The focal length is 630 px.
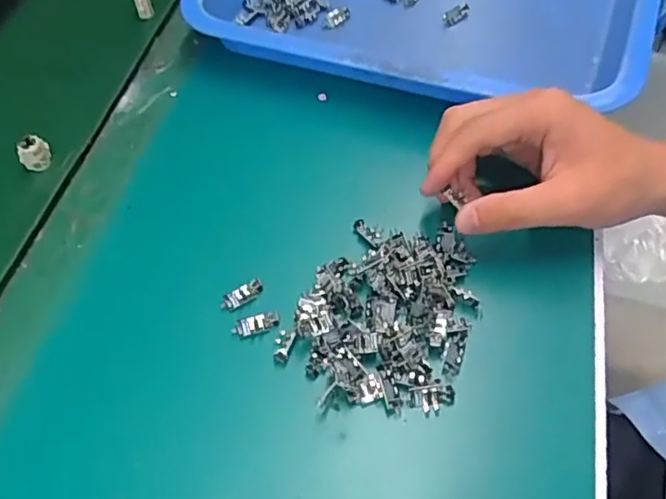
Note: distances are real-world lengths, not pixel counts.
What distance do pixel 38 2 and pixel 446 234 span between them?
1.372 feet

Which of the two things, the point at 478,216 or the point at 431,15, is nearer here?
the point at 478,216

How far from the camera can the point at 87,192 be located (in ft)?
1.403

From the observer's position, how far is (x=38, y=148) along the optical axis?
432 mm

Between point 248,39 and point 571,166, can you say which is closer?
point 571,166

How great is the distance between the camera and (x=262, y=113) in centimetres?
47.9

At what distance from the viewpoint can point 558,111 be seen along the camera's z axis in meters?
0.341

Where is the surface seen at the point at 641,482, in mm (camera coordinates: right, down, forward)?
(211, 159, 428)

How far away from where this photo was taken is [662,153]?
34.4 cm

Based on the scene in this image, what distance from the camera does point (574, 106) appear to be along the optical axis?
0.341 meters

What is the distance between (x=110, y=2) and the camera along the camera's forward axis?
0.546 m

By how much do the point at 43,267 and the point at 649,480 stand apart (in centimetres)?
42.7

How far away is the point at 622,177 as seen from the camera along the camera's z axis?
1.124 ft

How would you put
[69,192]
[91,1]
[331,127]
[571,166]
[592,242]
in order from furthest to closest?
1. [91,1]
2. [331,127]
3. [69,192]
4. [592,242]
5. [571,166]

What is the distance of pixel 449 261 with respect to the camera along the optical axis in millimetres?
373

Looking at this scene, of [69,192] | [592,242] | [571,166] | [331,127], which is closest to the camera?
[571,166]

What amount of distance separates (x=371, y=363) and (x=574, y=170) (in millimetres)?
153

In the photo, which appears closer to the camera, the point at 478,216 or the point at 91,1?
the point at 478,216

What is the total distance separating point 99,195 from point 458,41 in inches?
11.81

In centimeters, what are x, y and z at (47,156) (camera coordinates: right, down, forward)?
(-20.1, -6.6, 44.1)

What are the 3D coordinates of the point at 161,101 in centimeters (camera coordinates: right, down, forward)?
(-13.1, -11.3, 47.9)

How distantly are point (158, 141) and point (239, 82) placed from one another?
83 mm

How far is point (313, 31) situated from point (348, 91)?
0.230 feet
